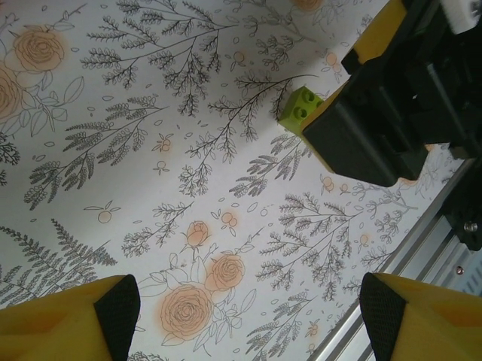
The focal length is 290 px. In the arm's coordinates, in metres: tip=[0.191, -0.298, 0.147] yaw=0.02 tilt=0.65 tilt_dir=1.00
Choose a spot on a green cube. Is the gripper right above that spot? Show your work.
Green cube: pixel (303, 101)
Going straight down, the gripper lands at: (178, 241)
Offset right in the image ≈ 0.097 m
Offset up in the image ≈ 0.109 m
Image right, in the arm's axes = (cos(yaw), sin(yaw)) = (cos(0.02), sin(0.02)) = (1.000, 0.020)
Image up, in the arm's axes = (-sin(yaw), cos(yaw)) = (-0.020, 1.000)
Move = offset right × image right + offset up × image up = 0.097 × (1.000, 0.020) + 0.109 × (-0.020, 1.000) = (0.095, 0.111) m
Goal = tip + move = (0.191, -0.298) + (0.095, 0.111) = (0.286, -0.187) m
Distance to move = √(0.095² + 0.111²) = 0.146 m
Lined up (within 0.02 m)? 0.146 ≥ 0.02, so no
